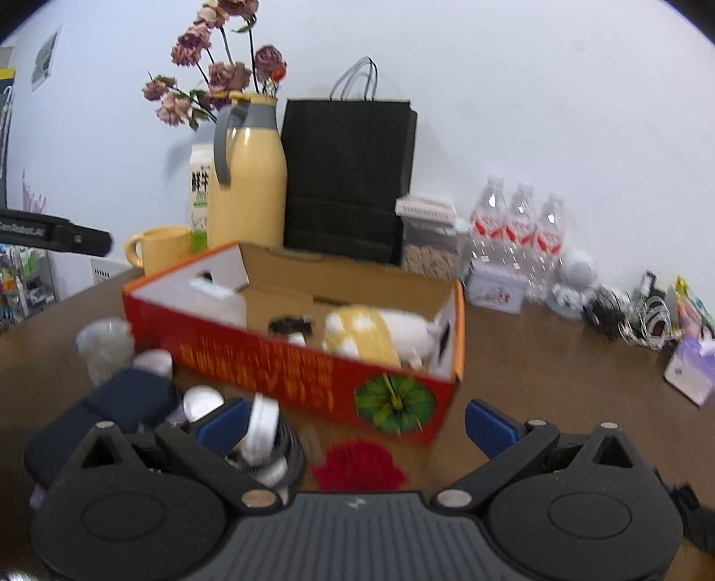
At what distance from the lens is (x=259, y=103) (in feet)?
1.420

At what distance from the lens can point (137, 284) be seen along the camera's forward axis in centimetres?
29.5

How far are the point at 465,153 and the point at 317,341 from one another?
0.481 metres

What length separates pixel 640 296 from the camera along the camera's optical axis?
0.514m

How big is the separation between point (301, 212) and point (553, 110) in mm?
554

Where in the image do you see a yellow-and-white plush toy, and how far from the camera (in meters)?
[371,335], 0.296 meters

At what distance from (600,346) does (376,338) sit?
0.439 meters

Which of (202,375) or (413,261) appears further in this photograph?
(413,261)

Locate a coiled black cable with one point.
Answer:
(291,324)

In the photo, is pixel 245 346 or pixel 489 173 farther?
pixel 489 173

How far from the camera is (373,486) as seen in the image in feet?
0.597

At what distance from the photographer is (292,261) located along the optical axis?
0.461 m

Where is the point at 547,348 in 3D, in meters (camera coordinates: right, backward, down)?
(0.278, -0.433, 0.038)

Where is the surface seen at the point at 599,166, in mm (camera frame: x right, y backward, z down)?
(488, -487, -315)

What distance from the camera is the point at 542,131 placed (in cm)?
50.1

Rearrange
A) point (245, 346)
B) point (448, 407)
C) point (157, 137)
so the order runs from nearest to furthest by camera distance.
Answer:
point (448, 407) < point (245, 346) < point (157, 137)

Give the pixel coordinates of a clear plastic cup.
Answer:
(107, 349)

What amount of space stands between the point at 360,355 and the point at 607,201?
2.054 feet

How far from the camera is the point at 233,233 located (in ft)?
1.626

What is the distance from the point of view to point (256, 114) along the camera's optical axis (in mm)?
440
